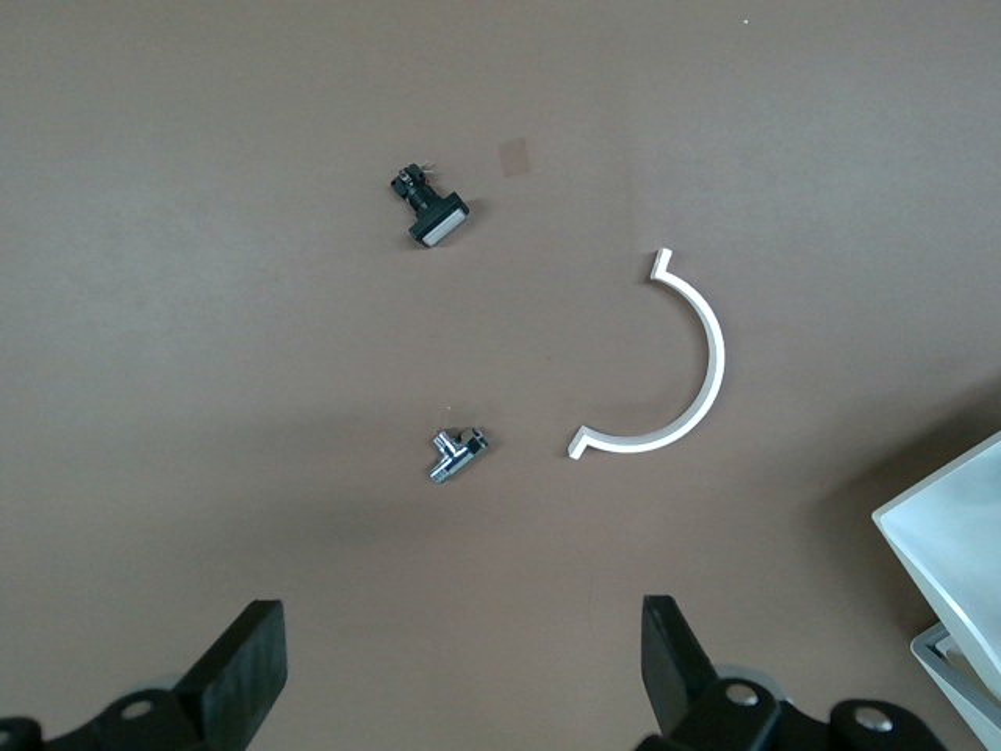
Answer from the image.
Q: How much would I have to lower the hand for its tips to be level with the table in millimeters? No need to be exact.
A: 380
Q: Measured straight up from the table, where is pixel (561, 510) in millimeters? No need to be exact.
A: 0
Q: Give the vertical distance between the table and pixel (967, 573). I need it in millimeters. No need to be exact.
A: 79
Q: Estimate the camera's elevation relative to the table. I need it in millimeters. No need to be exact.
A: 533
